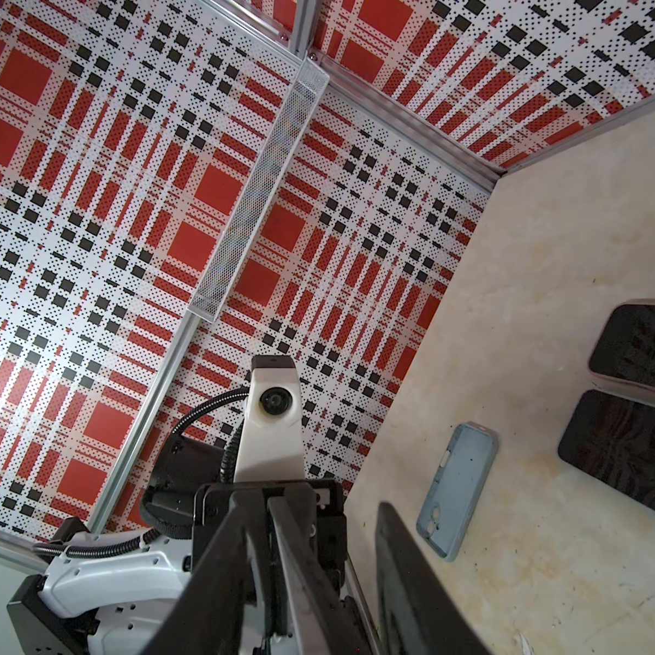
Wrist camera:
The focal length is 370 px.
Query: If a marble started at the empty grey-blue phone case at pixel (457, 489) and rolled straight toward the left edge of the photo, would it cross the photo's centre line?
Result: yes
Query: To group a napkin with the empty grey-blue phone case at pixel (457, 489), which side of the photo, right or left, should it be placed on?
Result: right
